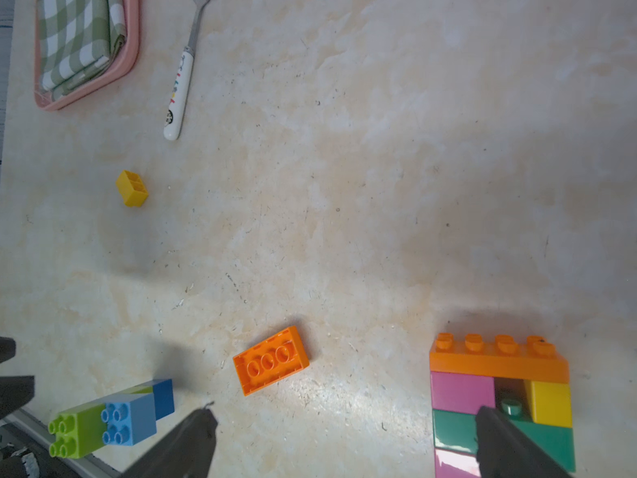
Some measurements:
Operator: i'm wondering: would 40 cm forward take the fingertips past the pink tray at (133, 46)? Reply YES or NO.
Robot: YES.
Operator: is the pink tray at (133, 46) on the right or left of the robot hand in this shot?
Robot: Left.
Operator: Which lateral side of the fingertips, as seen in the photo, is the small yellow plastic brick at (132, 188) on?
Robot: Left.
